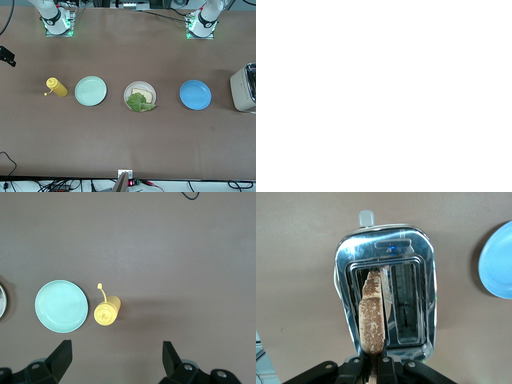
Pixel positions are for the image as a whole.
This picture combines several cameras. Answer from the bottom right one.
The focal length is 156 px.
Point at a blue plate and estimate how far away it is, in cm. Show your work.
Position in the image: (498, 265)
Opposite edges: (494, 232), (494, 295)
Size in the image = 295 − 232 = 63 px
Actual size ≈ 15.9 cm
Depth = focal length × actual size ÷ size in the image = 156 × 15.9 ÷ 63 = 39.4 cm
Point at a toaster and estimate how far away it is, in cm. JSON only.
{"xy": [386, 296], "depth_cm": 24.2}
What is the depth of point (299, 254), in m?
0.411
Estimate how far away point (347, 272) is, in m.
0.236
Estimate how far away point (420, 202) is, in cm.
36.1
